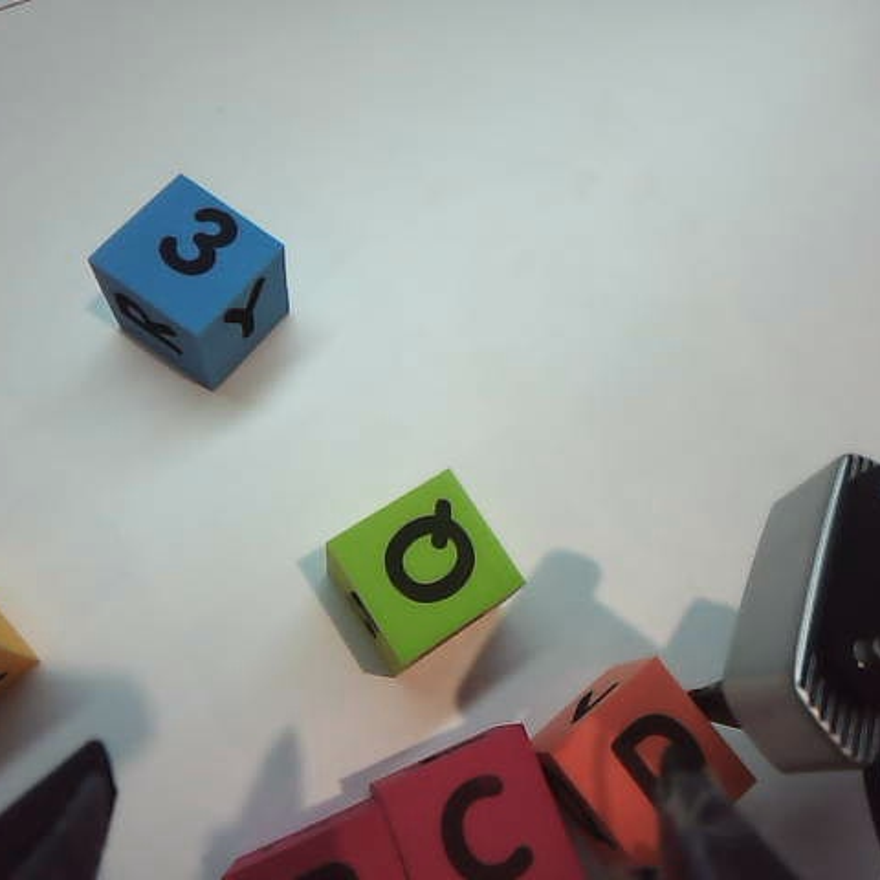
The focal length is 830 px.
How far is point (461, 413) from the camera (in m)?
0.36
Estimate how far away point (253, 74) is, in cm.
40.5
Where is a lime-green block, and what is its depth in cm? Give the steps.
Pixel: (420, 567)
Endpoints: (382, 510), (460, 628)
Size in the image = sqrt((460 - 382)^2 + (628 - 510)^2) = 141 px
Real size ≈ 4.8 cm
Depth = focal length * real size / size in the image = 830 * 4.8 / 141 = 28.3 cm
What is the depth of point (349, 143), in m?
0.40
